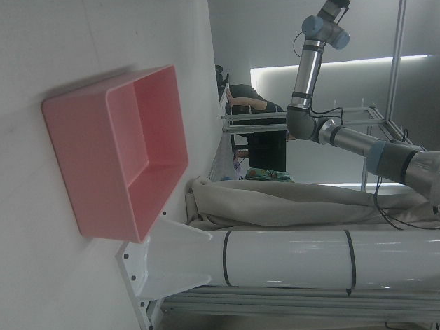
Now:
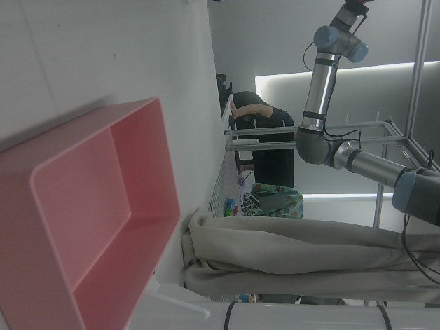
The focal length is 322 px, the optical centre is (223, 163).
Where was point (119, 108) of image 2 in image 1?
[145, 70]
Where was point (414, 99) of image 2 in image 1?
[393, 85]
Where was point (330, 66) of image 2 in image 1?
[316, 52]
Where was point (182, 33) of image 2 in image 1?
[186, 21]
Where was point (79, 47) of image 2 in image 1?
[113, 23]
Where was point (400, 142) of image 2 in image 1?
[381, 124]
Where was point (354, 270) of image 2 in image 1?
[332, 224]
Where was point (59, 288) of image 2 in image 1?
[117, 176]
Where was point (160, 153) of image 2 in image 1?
[173, 110]
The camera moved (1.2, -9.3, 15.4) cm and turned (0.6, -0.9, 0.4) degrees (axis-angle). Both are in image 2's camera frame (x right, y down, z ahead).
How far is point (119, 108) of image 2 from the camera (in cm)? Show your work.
Same point in image 1: (145, 70)
Lens distortion: small
Without the rotation = (145, 70) rotated by (-0.6, 0.9, -0.4) degrees = (150, 75)
Shift in y = 75 - 108 = -33 px
Pixels from centre = 75 - 163 = -88 px
Depth = (focal length · move down - pixels from centre · move ahead) / shift = (322 · (-9.3) - (-88) · 15.4) / (-33) = (-2994.6 - (-1355.2)) / (-33) = -1639.4 / (-33) = 49.7 cm
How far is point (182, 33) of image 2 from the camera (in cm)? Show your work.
Same point in image 1: (186, 21)
Lens distortion: small
Without the rotation = (186, 21) rotated by (-0.6, 0.9, -0.4) degrees = (190, 25)
Shift in x = 190 - 182 = 8 px, too small to triangulate
Estimated depth ≈ 106.1 cm
